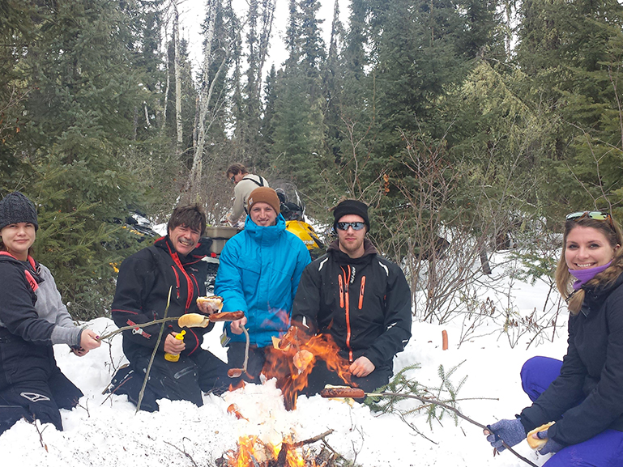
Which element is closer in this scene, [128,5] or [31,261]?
[31,261]

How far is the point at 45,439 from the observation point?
245 cm

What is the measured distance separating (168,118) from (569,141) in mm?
21345

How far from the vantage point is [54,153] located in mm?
5132

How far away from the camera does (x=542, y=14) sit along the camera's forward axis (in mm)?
11938

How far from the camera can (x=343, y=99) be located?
22.4 m

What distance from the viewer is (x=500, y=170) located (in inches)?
350

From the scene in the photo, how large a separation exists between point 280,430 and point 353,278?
1.30 meters

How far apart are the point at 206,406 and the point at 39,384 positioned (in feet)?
3.43

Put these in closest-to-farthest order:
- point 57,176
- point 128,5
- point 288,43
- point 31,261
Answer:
point 31,261, point 57,176, point 128,5, point 288,43

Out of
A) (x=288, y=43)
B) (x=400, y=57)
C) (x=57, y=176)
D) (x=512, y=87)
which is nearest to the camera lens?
(x=57, y=176)

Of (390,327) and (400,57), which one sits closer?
(390,327)

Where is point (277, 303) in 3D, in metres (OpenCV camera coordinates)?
(-0.28, 0.58, 3.94)

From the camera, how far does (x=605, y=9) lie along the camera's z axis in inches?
334

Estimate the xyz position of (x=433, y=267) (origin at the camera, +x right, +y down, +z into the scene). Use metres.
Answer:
(1.35, 0.38, 5.43)

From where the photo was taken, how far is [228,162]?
20.0 metres

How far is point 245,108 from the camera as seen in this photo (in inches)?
1085

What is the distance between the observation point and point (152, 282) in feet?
11.6

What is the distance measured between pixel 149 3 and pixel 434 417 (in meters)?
23.5

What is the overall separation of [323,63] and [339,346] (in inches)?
1241

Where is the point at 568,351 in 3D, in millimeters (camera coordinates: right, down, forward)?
(1444, 667, 2765)

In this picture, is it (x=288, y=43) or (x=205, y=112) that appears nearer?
(x=205, y=112)

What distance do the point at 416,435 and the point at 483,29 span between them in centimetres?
1620
